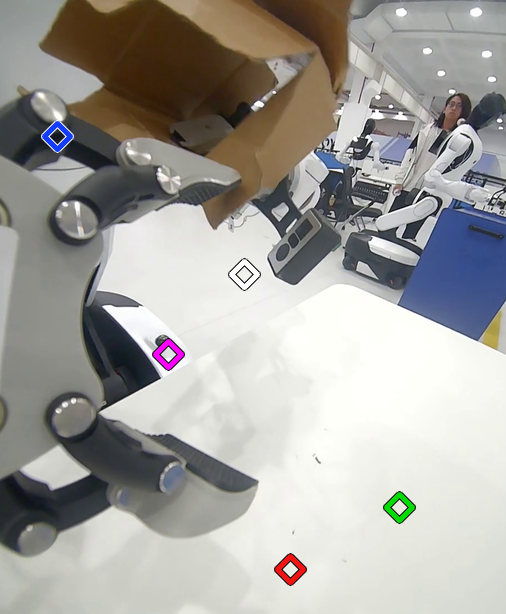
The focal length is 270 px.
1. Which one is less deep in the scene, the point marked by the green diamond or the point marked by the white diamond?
The point marked by the green diamond
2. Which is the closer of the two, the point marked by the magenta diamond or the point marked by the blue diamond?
The point marked by the blue diamond
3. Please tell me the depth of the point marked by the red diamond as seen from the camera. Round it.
Around 20 cm
